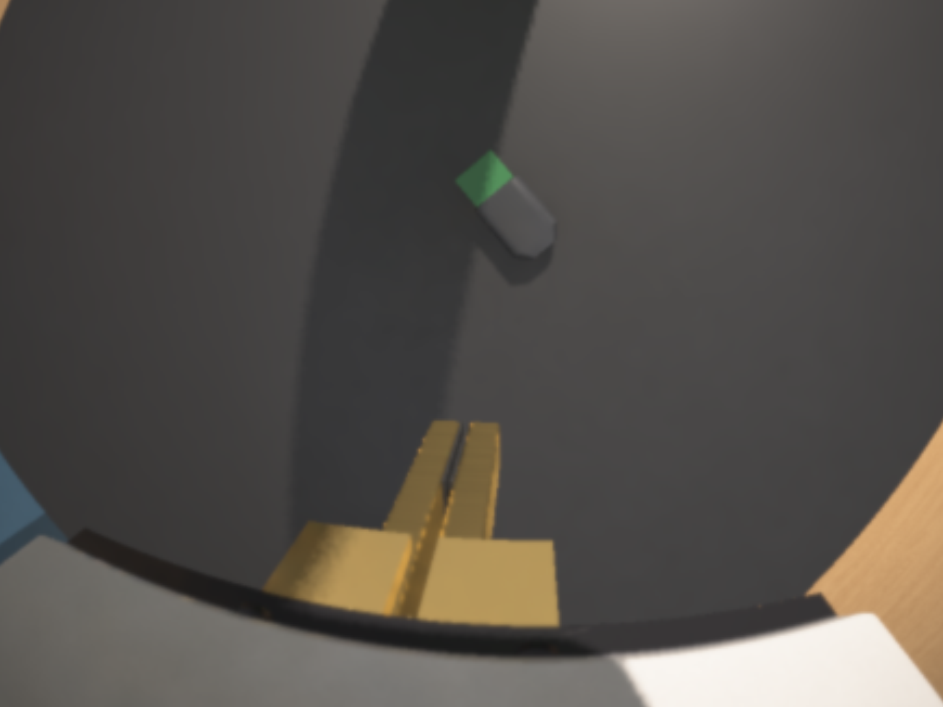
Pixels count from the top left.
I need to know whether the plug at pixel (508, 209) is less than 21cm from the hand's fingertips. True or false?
True.

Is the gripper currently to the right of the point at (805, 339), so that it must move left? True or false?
False.

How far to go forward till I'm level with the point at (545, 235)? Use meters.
0.095m.

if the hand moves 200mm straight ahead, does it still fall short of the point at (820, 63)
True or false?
False.

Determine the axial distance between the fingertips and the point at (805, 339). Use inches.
4.0in.

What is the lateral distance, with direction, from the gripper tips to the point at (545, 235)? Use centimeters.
Right: 2.4cm.

